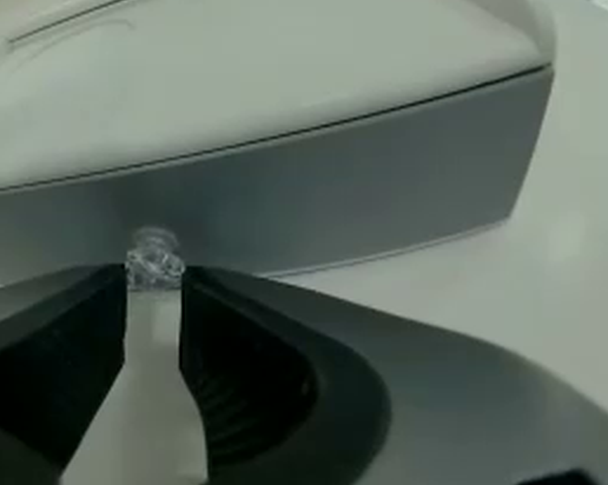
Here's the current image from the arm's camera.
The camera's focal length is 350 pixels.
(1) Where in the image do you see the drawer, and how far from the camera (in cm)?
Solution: <354, 156>, 9.5 cm
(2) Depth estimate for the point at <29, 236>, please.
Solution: 10.4 cm
